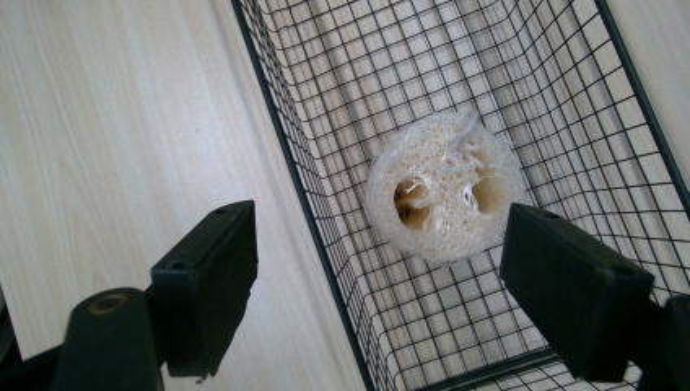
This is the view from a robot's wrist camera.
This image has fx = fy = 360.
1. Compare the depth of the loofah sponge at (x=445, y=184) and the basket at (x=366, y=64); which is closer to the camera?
the loofah sponge
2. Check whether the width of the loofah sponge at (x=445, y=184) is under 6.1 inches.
yes
